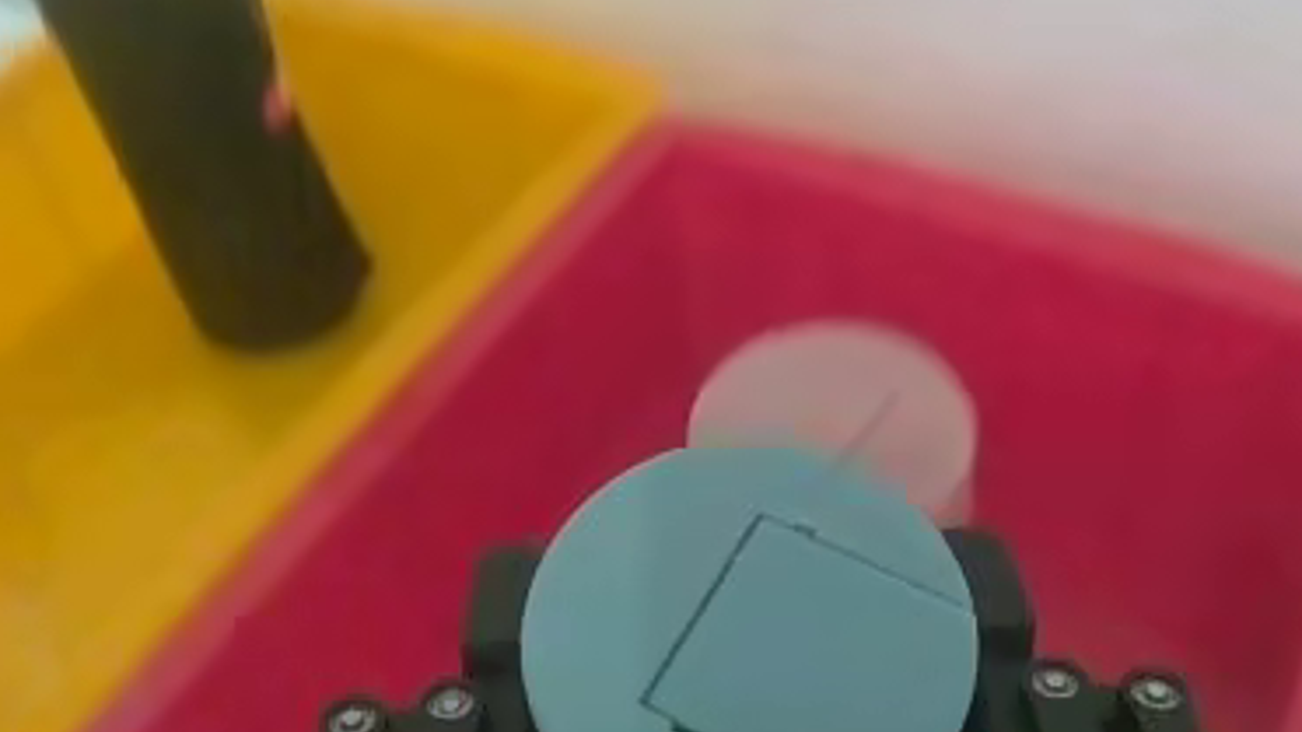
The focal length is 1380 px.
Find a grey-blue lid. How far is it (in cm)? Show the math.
Location: (747, 649)
Edge pixels: (523, 651), (974, 651)
Size in pixels = 974 - 523 = 451 px
Actual size ≈ 4.9 cm
Distance = focal length * actual size / size in pixels = 1380 * 4.9 / 451 = 15.0 cm
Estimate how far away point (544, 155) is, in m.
0.354
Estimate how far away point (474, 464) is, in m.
0.287
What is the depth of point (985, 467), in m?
0.323
